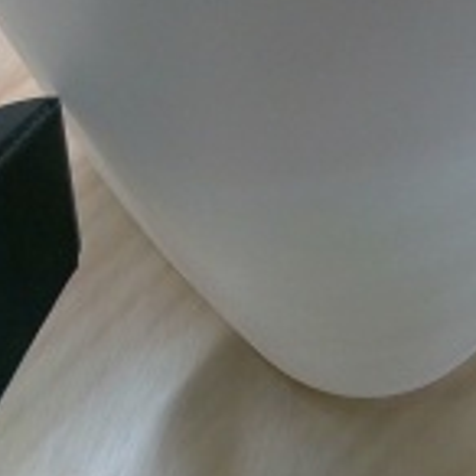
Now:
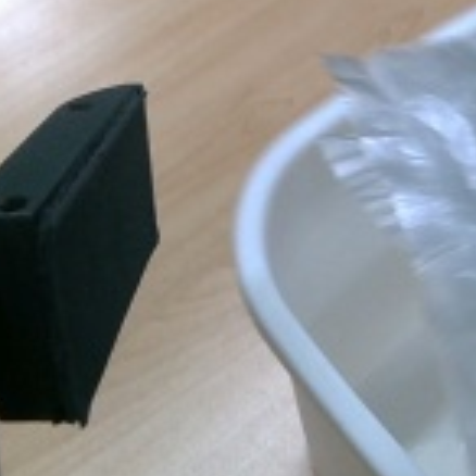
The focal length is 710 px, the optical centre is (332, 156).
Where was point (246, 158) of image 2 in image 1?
out of view
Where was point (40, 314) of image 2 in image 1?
on the gripper
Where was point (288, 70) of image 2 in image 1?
out of view
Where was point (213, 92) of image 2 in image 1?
out of view
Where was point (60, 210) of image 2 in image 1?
on the gripper
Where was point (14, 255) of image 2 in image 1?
on the gripper
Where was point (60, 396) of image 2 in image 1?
on the gripper
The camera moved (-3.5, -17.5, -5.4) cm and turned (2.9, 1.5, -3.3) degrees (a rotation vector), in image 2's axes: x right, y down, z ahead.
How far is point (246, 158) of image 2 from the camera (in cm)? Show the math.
Match in image 1: out of view, so can't triangulate
Estimated depth ≈ 34.2 cm
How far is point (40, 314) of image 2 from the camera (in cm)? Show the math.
Match in image 1: it moves with the camera, so can't triangulate
Estimated depth ≈ 7.4 cm
